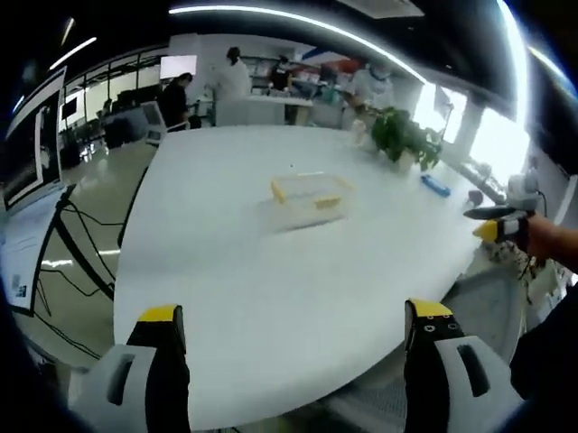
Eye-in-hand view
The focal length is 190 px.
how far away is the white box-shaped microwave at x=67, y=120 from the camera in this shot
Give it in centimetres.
I don't see the white box-shaped microwave anywhere in the frame.
